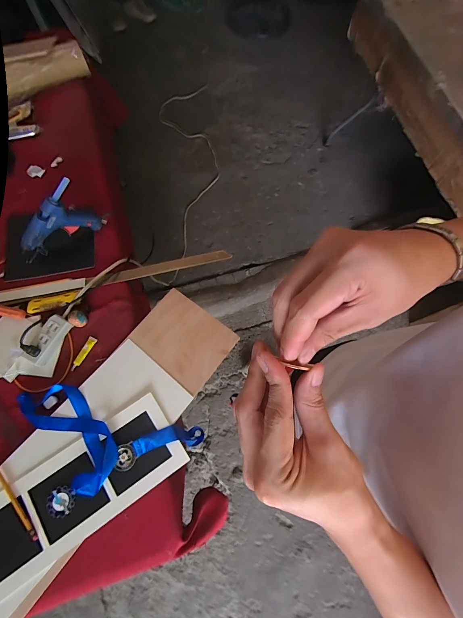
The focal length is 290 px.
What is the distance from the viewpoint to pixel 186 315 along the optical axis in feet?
2.165

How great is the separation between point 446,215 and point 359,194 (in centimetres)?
43.4

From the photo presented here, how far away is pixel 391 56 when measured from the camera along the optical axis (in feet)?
3.412

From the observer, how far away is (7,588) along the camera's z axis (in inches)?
19.39

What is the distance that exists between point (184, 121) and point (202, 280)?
109.6cm

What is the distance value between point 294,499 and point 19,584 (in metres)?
0.609

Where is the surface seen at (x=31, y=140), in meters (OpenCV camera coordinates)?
(-0.561, -0.471, 0.815)

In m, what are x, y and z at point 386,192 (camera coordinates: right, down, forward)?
(0.855, -0.640, 1.604)

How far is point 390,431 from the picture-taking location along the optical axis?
0.945ft

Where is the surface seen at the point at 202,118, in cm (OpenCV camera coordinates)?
(-17.9, -118.6, 180.9)

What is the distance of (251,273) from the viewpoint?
1.485 m

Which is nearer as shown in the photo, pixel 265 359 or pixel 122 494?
pixel 265 359

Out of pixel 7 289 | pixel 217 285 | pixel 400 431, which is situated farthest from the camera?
pixel 217 285

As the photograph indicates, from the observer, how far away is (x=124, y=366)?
2.045ft

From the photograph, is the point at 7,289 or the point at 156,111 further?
the point at 156,111

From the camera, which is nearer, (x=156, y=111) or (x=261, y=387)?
(x=261, y=387)

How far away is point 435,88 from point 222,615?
1.898 m

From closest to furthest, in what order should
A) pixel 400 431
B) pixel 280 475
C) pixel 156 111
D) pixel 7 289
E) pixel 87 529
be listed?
pixel 280 475 < pixel 400 431 < pixel 87 529 < pixel 7 289 < pixel 156 111

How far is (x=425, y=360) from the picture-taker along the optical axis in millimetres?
275

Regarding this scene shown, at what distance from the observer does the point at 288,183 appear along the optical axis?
1.709 meters

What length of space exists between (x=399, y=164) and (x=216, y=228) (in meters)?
1.082

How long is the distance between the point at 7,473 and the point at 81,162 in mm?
776

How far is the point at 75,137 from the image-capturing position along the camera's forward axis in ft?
2.758
